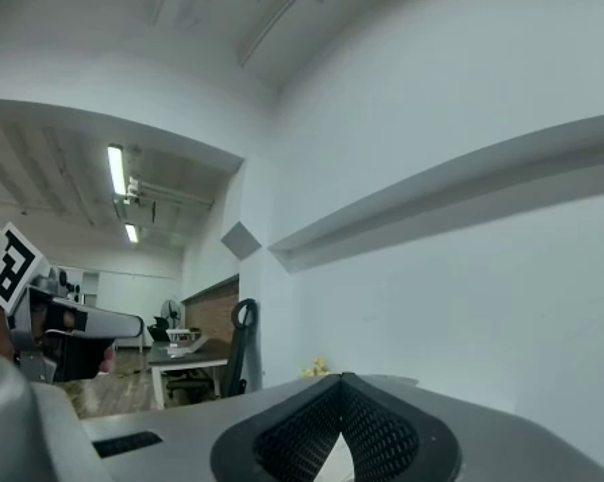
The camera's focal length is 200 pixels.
the spot at [300, 169] z distance from camera (centimeters)	111
distance camera to the spot at [196, 245] (centimeters)	380
depth to the spot at [462, 398] (centimeters)	38
the spot at [229, 272] depth value (centimeters)	187
real distance the spot at [462, 398] to the spot at [300, 169] (centimeters)	123
